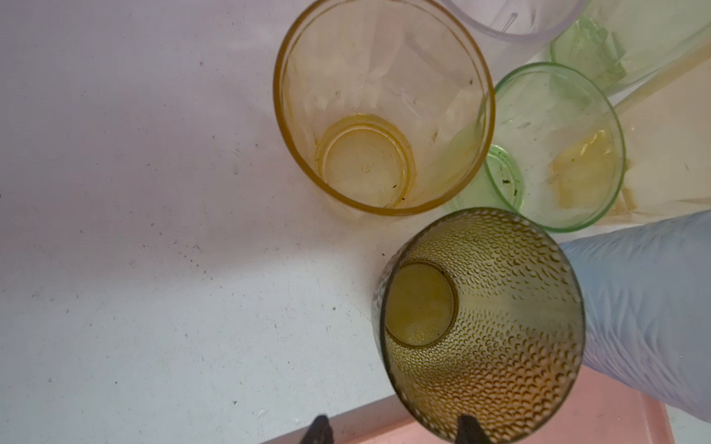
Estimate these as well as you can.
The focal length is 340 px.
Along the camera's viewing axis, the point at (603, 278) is 14 cm out.
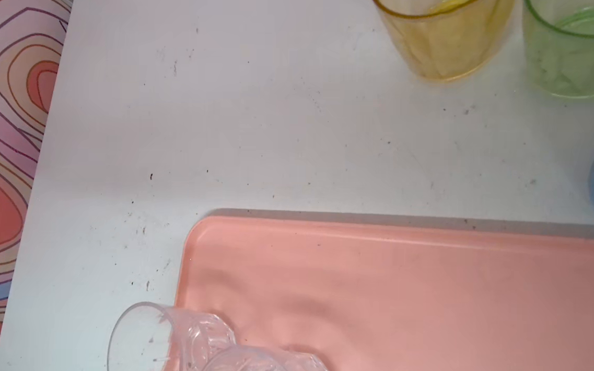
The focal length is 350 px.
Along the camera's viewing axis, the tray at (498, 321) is 25 cm out.
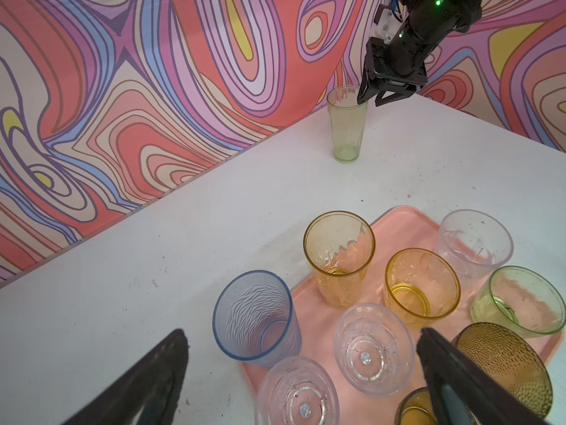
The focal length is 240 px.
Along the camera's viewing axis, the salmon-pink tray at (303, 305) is 38 cm out.
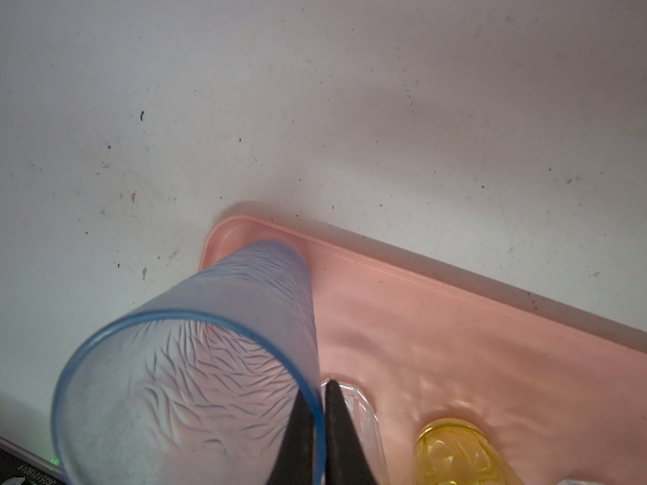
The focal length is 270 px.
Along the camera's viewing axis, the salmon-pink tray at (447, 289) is 20 cm out.
